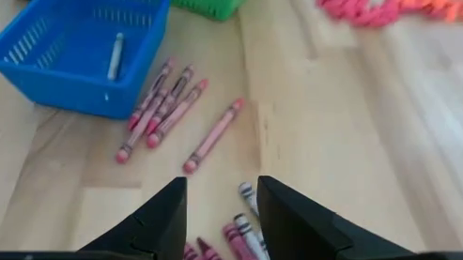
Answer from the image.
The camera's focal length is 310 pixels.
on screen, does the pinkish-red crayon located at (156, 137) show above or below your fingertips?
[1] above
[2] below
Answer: 1
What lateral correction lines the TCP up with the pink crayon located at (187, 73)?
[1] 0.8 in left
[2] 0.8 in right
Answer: 1
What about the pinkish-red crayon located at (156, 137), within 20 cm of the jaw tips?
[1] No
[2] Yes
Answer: 2
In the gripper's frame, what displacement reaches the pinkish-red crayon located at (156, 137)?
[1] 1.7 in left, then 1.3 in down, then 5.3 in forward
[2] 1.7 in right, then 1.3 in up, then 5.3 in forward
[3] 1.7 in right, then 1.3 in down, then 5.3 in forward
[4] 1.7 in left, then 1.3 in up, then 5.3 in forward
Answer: 1
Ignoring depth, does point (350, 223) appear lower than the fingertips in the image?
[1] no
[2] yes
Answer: 2
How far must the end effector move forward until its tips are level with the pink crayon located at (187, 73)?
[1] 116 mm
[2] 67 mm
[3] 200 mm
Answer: 3
